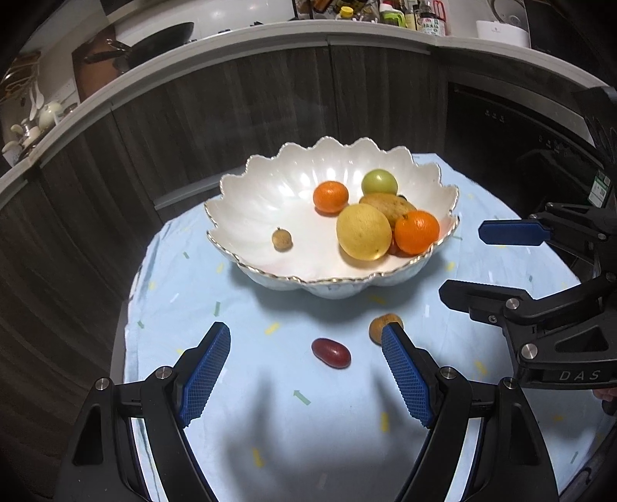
Please compute the straight-line distance between the cloth at pixel (269,424) and the spot at pixel (428,324).
157 mm

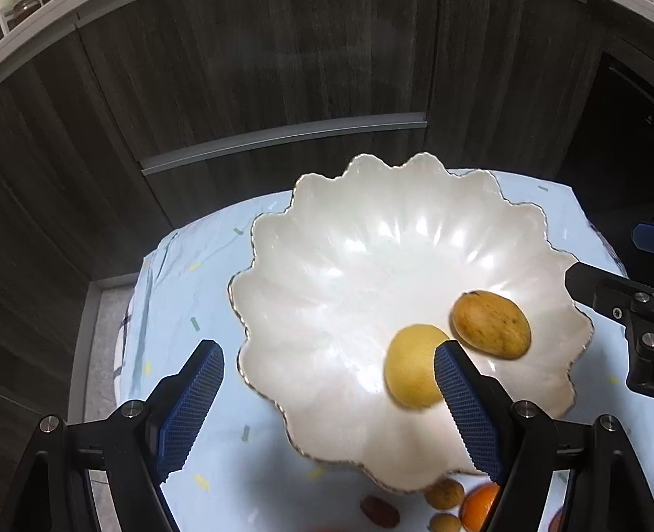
Please compute the straight-line distance between the spotted mango at pixel (492,324) and the reddish date at pixel (379,510).
164 mm

